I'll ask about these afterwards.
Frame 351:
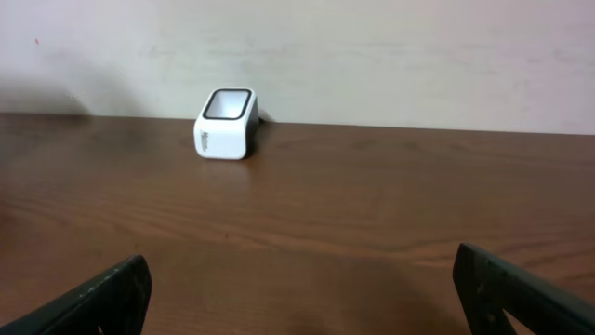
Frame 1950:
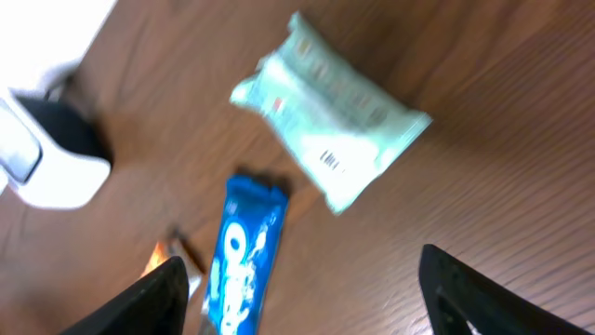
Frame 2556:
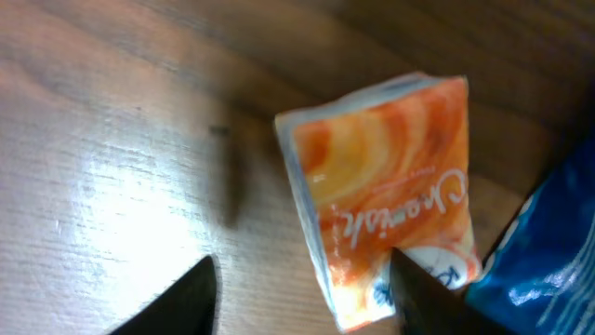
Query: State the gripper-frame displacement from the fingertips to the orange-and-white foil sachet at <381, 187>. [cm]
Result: It needs 2.5 centimeters to the right, 2.9 centimeters up and 0.5 centimeters forward.
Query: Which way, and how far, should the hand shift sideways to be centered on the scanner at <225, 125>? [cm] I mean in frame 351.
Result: Roughly 11.2 centimeters to the left.
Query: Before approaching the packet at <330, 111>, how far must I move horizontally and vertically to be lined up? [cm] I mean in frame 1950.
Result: Shift it 2.4 centimeters to the right and 1.8 centimeters up.
